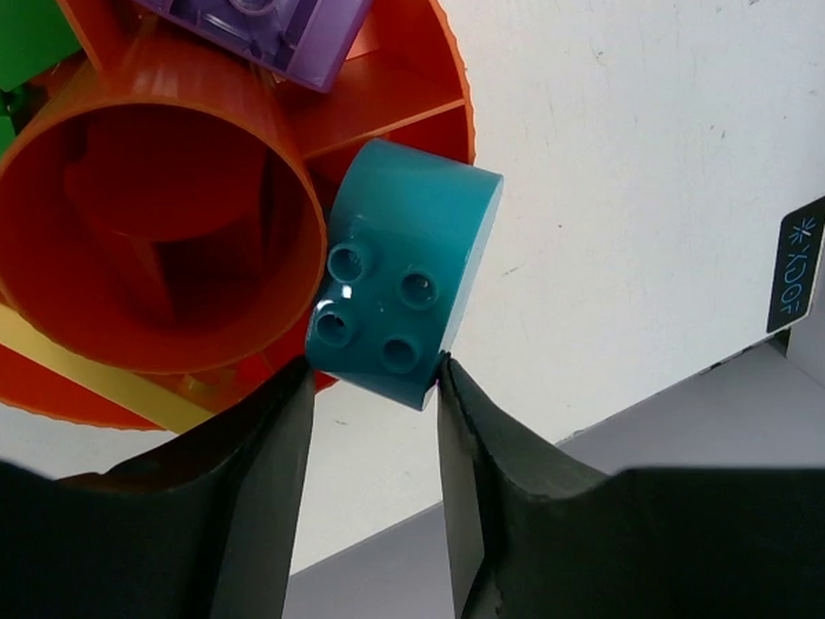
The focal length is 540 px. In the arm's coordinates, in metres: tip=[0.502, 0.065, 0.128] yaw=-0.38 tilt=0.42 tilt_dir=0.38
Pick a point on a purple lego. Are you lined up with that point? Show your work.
Purple lego: at (290, 13)
Where the gripper would land: (373, 356)
Gap right in the picture ≈ -0.009 m
Gap up in the picture ≈ 0.082 m
Picture right, in the arm's axes = (cos(yaw), sin(yaw)) = (cos(-0.38), sin(-0.38)) = (0.929, -0.371)
Picture up, in the arm's axes = (-sin(yaw), cos(yaw)) = (0.371, 0.929)
Move = gap right × picture right + gap up × picture up = -0.009 × (0.929, -0.371) + 0.082 × (0.371, 0.929) = (0.022, 0.080) m
Goal = tip + move = (0.502, 0.065) + (0.022, 0.080) = (0.524, 0.145) m
Distance to move = √(0.022² + 0.080²) = 0.083 m
Lined up (within 0.02 m)? 0.083 ≥ 0.02, so no
